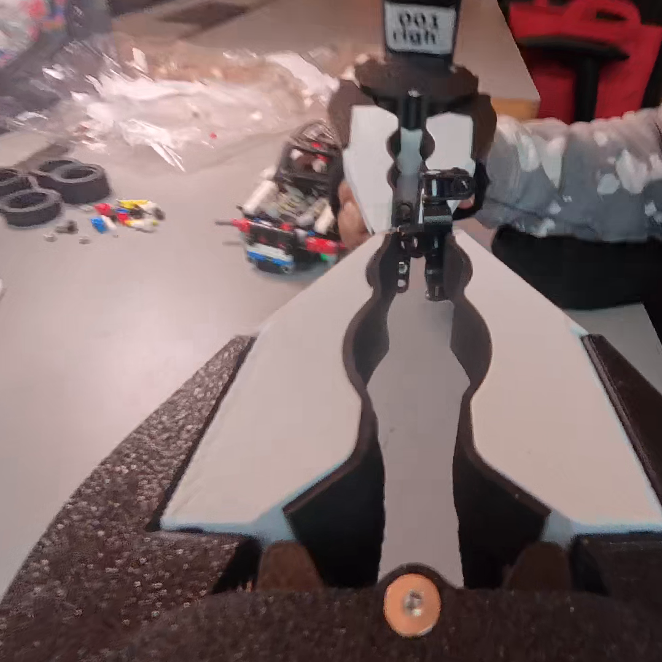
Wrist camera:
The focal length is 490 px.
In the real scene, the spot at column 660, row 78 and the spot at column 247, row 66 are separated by 946 millimeters, point to point.
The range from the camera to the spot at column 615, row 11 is 914 millimeters.
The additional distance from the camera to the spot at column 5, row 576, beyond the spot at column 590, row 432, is 185 millimeters.
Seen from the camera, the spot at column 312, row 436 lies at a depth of 79 millimeters.
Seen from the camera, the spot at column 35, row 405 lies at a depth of 326 millimeters.
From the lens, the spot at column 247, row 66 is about 682 millimeters away.
